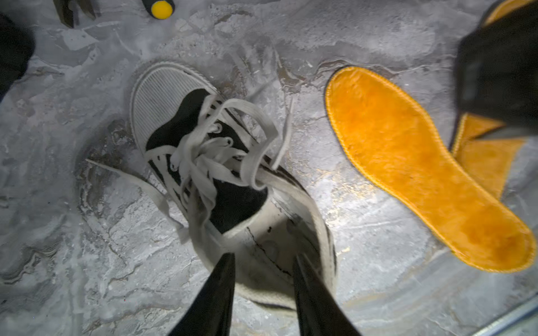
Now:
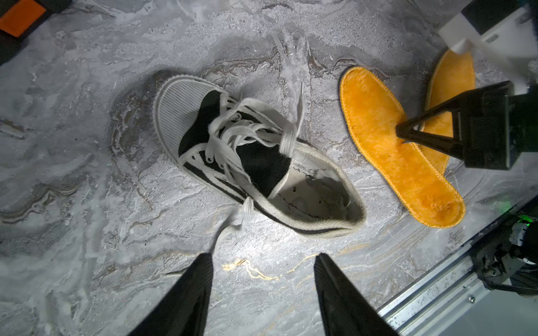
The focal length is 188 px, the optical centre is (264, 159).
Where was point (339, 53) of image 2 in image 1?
[320, 56]
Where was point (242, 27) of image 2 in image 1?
[194, 52]
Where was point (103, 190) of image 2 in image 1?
[79, 249]
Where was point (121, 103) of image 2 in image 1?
[82, 162]
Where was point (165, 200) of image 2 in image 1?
[137, 255]
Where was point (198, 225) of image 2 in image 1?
[173, 279]
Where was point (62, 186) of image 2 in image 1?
[44, 247]
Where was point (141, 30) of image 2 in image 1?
[90, 81]
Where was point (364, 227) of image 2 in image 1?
[376, 273]
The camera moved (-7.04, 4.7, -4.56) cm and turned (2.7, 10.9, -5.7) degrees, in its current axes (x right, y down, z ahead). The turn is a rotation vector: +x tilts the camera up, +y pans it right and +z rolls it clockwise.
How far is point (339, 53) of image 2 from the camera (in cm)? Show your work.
Same point in image 1: (320, 56)
Lens distortion: small, but non-square pixels can throw off triangulation
Depth by eye ≈ 24.8 cm
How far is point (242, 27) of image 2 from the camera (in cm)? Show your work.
Same point in image 1: (194, 52)
Lens distortion: small, but non-square pixels can throw off triangulation
Depth by eye ≈ 22.5 cm
